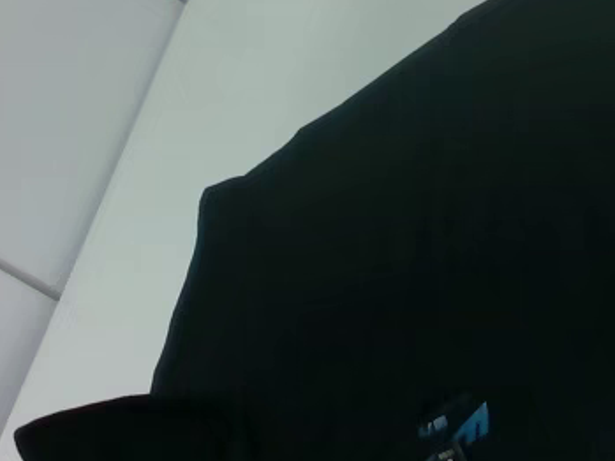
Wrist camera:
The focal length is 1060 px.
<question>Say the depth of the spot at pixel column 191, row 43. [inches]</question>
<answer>The distance between the lens and the spot at pixel column 191, row 43 is 42in.</answer>
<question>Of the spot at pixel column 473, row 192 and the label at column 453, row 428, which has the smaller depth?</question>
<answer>Of the two, the spot at pixel column 473, row 192 and the label at column 453, row 428, the one nearest the camera is the label at column 453, row 428.</answer>
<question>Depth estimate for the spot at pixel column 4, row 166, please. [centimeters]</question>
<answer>Seen from the camera, the spot at pixel column 4, row 166 lies at a depth of 99cm.</answer>
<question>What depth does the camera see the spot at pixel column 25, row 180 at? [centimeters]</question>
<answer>The z-distance from the camera to the spot at pixel column 25, row 180 is 100cm.</answer>
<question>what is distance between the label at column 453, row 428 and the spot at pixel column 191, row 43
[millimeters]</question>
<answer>The label at column 453, row 428 and the spot at pixel column 191, row 43 are 715mm apart.</answer>
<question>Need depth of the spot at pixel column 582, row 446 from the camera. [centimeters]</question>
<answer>Relative to the camera, the spot at pixel column 582, row 446 sits at a depth of 38cm.</answer>
